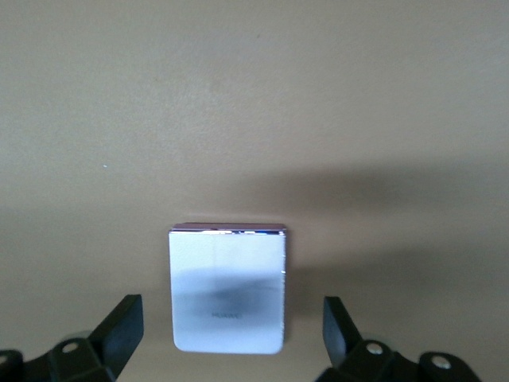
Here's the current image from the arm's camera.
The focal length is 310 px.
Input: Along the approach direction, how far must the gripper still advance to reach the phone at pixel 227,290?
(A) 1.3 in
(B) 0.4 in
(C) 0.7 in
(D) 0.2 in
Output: (A)
